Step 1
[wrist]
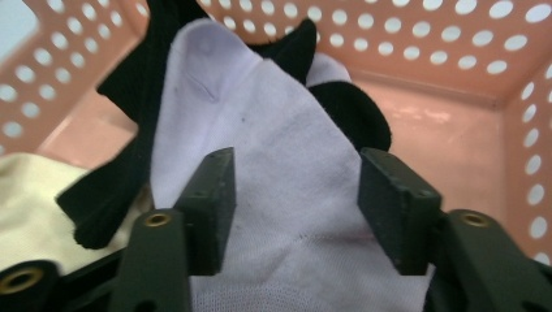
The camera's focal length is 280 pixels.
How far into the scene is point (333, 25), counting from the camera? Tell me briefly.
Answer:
Approximately 16.8 centimeters.
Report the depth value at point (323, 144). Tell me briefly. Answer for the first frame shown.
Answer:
That's 10.5 centimeters.
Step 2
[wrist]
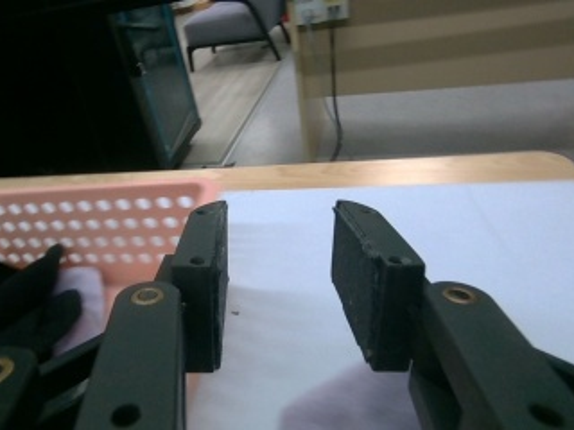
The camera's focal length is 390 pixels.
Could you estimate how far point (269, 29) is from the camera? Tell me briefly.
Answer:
Somewhere near 292.3 centimeters.
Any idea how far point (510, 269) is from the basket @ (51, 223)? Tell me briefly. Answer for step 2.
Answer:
Looks like 31.1 centimeters.
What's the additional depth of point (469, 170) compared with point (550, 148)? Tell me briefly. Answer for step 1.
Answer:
Roughly 2.6 centimeters farther from the camera.
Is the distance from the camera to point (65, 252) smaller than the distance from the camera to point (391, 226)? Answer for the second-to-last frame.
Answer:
Nope.
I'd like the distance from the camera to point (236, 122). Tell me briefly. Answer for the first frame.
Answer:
13.2 centimeters or so.
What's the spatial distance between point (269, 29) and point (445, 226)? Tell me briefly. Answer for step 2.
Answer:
About 298.9 centimeters apart.
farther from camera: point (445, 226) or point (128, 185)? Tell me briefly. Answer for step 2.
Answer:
Point (445, 226) is deeper.
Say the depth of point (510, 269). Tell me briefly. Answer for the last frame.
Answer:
Maybe 25.7 centimeters.
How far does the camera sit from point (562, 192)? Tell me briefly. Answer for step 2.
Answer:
Point (562, 192) sits about 30.9 centimeters away.
